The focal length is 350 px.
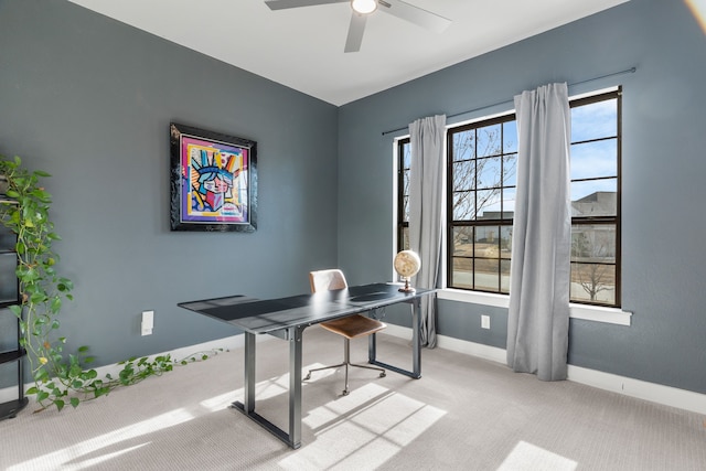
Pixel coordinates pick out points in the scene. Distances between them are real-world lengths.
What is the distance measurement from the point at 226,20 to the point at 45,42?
4.03ft

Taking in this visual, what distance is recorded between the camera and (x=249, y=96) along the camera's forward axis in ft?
11.8

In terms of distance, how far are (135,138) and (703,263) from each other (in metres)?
4.11

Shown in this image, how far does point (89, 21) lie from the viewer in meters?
2.62

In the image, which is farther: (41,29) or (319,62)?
(319,62)

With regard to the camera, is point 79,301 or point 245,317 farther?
point 79,301

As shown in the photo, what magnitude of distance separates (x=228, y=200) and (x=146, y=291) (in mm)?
1060

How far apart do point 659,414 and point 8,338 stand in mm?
4205

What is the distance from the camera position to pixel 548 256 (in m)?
2.73

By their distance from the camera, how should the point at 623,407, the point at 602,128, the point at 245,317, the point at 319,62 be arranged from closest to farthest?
1. the point at 245,317
2. the point at 623,407
3. the point at 602,128
4. the point at 319,62

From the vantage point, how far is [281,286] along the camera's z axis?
3.90 m

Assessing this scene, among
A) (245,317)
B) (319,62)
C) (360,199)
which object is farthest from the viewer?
(360,199)

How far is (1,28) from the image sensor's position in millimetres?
2287

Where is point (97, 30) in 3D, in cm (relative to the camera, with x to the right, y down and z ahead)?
(-191, -154, 265)

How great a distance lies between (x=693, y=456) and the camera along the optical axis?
181 centimetres

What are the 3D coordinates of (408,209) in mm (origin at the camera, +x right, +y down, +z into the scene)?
(610, -290, 3873)

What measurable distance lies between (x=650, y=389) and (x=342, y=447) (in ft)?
6.98

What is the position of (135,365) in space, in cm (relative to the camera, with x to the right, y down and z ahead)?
(-174, 104, 282)

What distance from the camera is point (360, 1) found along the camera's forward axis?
6.91 ft

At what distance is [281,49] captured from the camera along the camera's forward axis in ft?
10.4

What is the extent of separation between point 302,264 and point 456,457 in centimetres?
269

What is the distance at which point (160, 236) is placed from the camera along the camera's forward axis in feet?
9.81

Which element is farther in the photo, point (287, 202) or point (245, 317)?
point (287, 202)
